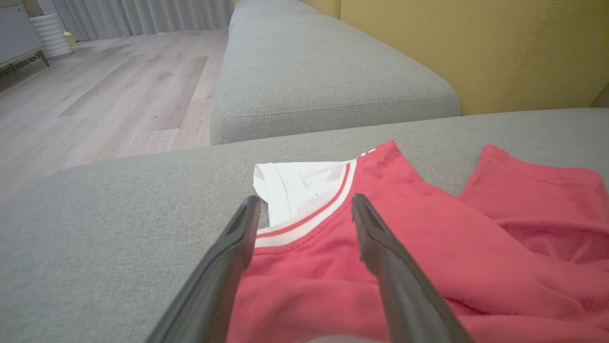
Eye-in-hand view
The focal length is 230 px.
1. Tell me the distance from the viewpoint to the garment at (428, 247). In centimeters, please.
13.8 centimeters.
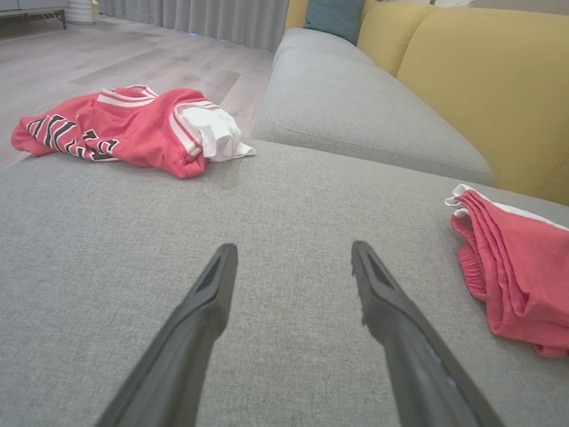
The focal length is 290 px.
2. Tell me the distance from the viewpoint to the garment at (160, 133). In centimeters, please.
31.7 centimeters.
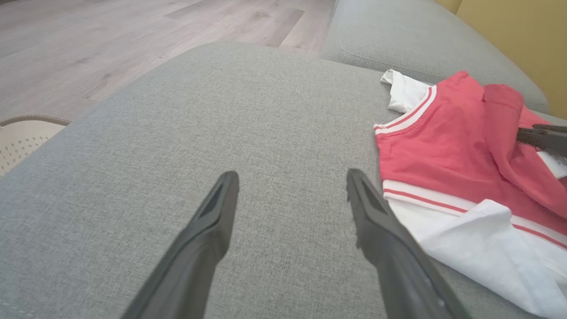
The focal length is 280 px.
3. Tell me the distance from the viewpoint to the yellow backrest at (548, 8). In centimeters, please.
73.2 centimeters.
